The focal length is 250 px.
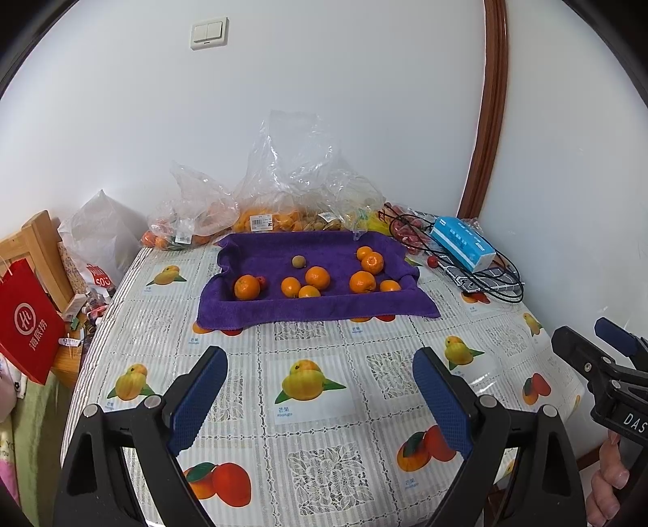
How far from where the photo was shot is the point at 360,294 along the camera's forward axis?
37.9cm

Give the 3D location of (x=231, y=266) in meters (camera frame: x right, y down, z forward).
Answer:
(-0.158, -0.026, 0.424)

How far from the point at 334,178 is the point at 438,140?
0.45 m

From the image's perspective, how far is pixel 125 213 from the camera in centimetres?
55.2

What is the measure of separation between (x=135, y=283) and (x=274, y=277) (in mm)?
294

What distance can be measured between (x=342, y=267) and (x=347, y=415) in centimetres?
29.3

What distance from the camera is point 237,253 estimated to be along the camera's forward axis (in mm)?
470

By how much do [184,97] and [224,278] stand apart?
0.48 m

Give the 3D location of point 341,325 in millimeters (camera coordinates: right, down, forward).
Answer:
(33, 67, 376)

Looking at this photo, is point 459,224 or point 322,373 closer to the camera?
point 322,373

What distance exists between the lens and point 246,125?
50.3 cm

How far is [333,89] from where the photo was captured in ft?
1.57

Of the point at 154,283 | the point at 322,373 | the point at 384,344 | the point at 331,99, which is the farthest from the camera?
the point at 331,99

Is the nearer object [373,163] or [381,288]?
[381,288]

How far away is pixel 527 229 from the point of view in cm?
50.3

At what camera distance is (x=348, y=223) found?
538 mm

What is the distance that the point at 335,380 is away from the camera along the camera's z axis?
0.980ft
